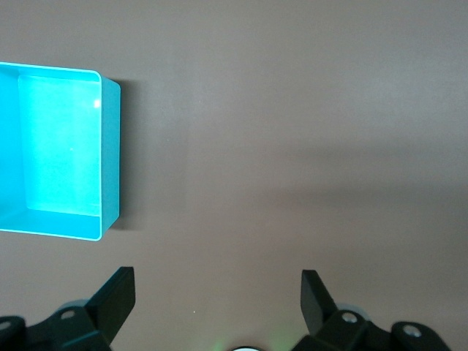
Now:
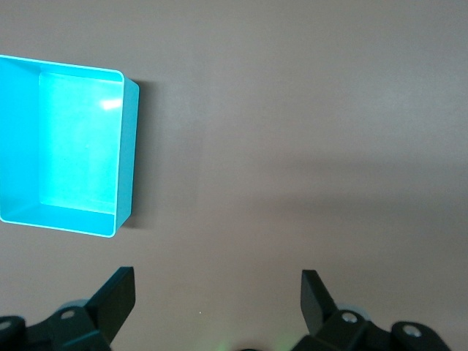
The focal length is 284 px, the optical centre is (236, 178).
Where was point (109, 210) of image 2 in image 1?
[96, 212]
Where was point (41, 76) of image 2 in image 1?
[20, 79]
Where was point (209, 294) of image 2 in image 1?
[202, 293]
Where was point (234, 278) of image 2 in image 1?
[226, 276]
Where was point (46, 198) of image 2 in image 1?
[33, 203]
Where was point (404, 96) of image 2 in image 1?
[391, 85]
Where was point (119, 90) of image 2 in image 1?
[98, 90]
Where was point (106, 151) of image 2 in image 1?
[91, 152]
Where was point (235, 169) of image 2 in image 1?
[222, 166]
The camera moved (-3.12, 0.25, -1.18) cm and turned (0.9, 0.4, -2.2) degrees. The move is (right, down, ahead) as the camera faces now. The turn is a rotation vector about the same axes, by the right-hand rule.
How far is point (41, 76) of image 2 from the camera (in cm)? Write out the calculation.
Same point in image 1: (20, 79)
Lens distortion: small
Corrected for the turn = (20, 79) rotated by (-0.9, -0.4, 2.2) degrees = (22, 75)
Shift in x = 22 − 41 = -19 px
Pixels from centre = 22 − 236 = -214 px
Depth = (focal length × move right − pixels from centre × move ahead) / shift = (284 × (-3.12) − (-214) × (-1.18)) / (-19) = (-886.08 − 252.52) / (-19) = -1138.6 / (-19) = 59.9 cm
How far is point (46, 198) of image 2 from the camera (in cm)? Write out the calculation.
Same point in image 1: (33, 203)
Lens distortion: small
Corrected for the turn = (33, 203) rotated by (-0.9, -0.4, 2.2) degrees = (29, 200)
Shift in x = 29 − 46 = -17 px
Pixels from centre = 29 − 236 = -207 px
Depth = (focal length × move right − pixels from centre × move ahead) / shift = (284 × (-3.12) − (-207) × (-1.18)) / (-17) = (-886.08 − 244.26) / (-17) = -1130.34 / (-17) = 66.5 cm
